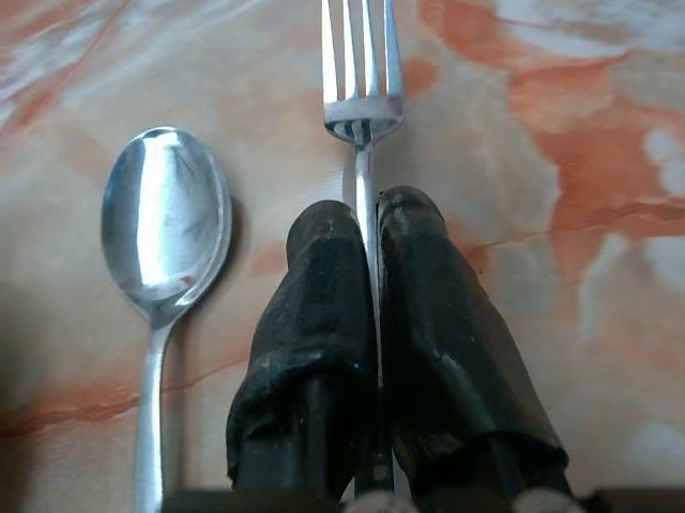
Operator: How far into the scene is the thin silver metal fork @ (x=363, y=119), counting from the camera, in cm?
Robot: about 12.6 cm
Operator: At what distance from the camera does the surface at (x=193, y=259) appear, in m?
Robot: about 0.118 m
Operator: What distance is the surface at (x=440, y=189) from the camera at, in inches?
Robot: about 5.2 in
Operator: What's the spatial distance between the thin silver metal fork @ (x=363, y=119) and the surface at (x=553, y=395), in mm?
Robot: about 88 mm
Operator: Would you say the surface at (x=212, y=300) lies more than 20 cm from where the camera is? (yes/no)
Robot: no
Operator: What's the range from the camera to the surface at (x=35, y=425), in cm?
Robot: about 11.8 cm
